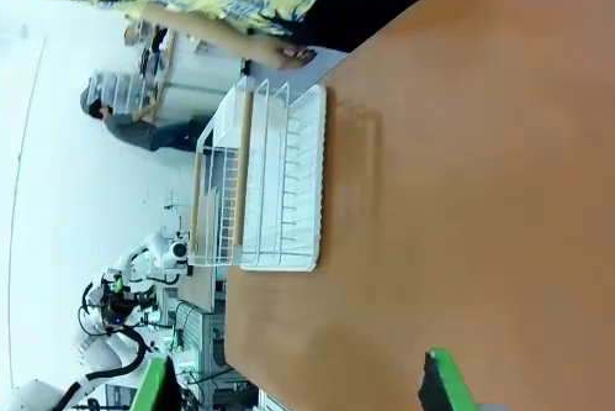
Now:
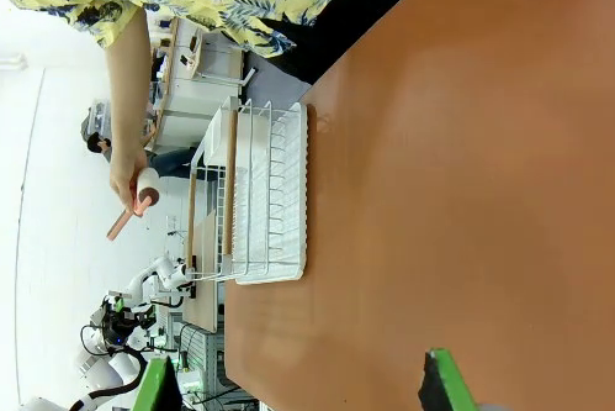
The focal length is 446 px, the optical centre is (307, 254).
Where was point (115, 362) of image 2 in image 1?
[113, 342]
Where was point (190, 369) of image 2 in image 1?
[185, 348]
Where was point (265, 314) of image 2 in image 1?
[270, 300]
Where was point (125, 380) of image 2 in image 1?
[123, 362]
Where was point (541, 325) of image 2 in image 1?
[579, 346]
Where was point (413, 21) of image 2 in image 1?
[449, 11]
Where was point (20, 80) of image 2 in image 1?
[20, 49]
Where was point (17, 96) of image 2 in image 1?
[17, 65]
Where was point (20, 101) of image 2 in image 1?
[19, 71]
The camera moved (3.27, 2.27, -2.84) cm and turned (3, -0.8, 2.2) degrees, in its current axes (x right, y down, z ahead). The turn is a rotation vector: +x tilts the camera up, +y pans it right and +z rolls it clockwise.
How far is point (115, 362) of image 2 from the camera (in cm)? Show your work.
Match in image 1: (113, 342)
Lens distortion: too large to triangulate
Estimated depth ≈ 119.9 cm
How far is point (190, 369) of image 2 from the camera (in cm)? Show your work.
Match in image 1: (185, 348)
Lens distortion: small
Without the rotation = (185, 348) rotated by (-3, 0.8, -2.2) degrees = (194, 377)
Parallax in y = 377 - 369 = 8 px, too small to triangulate
Estimated depth ≈ 235.7 cm
